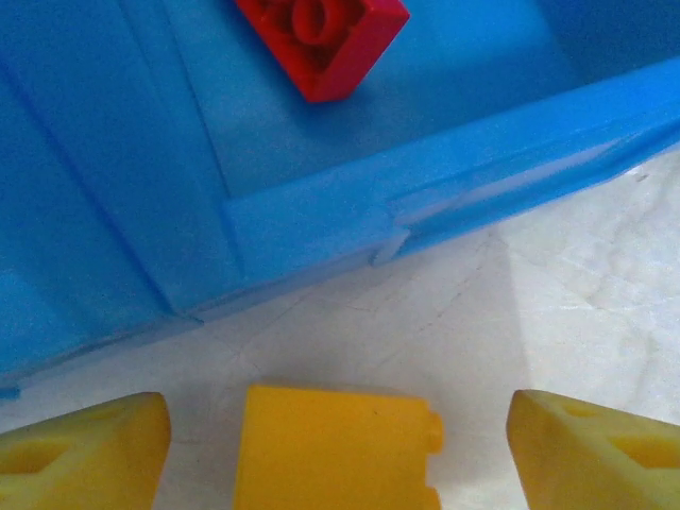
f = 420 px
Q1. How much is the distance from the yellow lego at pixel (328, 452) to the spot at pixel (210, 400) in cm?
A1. About 4.3 centimeters apart.

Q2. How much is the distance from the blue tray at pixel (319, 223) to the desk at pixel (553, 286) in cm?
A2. About 9.4 centimeters apart.

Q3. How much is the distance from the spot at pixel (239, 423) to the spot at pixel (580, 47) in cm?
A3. About 15.8 centimeters apart.

